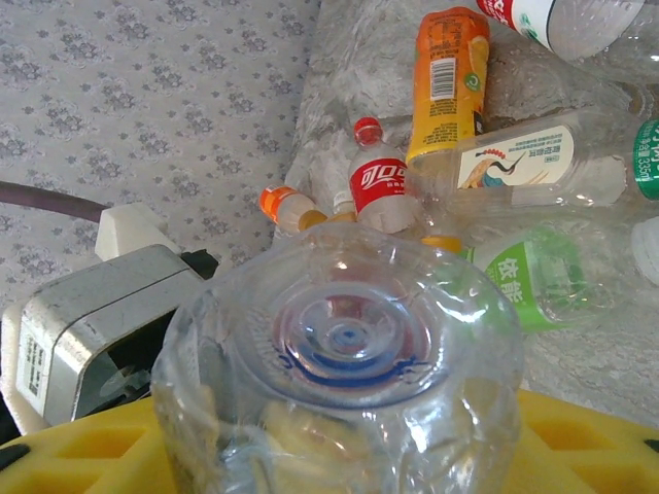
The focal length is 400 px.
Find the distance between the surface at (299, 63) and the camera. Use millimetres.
781 millimetres.
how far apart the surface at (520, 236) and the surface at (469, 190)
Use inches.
1.9 inches.
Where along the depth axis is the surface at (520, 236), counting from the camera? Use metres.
0.232 metres.
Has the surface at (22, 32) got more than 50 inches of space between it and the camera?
No.
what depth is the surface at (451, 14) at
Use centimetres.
31.5 centimetres.
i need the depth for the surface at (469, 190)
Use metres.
0.264 metres.
